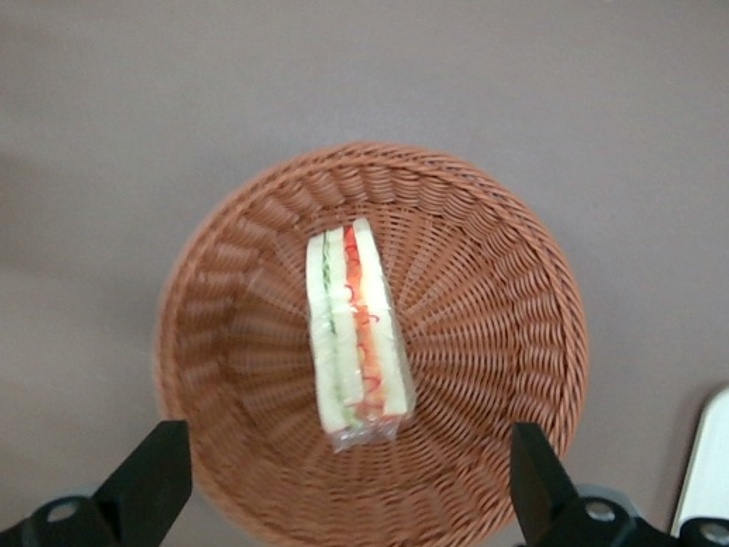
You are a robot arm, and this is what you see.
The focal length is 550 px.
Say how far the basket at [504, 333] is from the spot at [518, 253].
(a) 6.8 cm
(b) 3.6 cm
(a)
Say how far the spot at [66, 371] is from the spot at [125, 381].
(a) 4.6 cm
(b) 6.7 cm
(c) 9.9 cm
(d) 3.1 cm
(a)
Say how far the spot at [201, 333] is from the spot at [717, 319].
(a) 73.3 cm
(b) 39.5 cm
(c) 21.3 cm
(b)
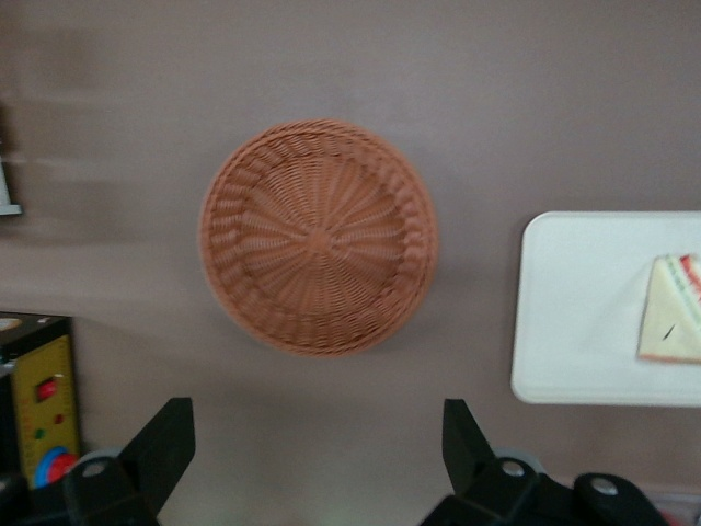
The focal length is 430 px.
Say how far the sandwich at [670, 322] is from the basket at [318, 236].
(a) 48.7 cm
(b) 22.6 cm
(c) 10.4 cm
(a)
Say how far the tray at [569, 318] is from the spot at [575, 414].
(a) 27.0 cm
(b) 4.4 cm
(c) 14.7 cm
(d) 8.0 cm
(c)
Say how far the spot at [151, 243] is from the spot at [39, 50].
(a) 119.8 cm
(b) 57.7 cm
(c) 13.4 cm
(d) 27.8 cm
(d)
